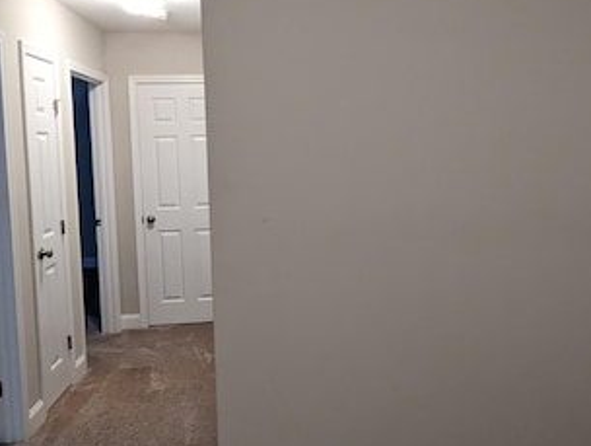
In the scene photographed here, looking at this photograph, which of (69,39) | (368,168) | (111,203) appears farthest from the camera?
(111,203)

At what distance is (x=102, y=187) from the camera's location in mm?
4940

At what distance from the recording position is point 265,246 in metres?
1.89

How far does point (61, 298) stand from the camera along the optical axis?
3852mm

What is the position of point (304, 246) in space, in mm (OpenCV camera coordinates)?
(34, 68, 1900)

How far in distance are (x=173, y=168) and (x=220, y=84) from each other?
11.0 ft

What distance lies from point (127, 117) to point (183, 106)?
17.5 inches

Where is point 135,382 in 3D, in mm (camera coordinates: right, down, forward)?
(-992, 996, 4063)

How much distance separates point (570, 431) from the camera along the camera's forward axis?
201cm

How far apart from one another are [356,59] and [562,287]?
992 mm

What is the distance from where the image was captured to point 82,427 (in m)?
3.46

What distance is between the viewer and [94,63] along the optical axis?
4.62 m

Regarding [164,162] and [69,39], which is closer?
[69,39]

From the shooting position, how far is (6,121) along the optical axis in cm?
307

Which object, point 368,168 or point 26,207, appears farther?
point 26,207

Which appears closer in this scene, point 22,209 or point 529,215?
point 529,215

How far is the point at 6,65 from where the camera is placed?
10.1 ft

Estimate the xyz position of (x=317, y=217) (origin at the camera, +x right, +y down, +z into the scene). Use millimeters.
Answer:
(75, -21, 1888)

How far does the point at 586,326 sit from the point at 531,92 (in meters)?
0.79

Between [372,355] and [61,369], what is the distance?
2536 millimetres

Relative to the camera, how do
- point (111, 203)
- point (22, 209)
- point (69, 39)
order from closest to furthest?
point (22, 209), point (69, 39), point (111, 203)

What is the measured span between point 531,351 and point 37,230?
104 inches

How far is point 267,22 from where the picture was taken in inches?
70.7
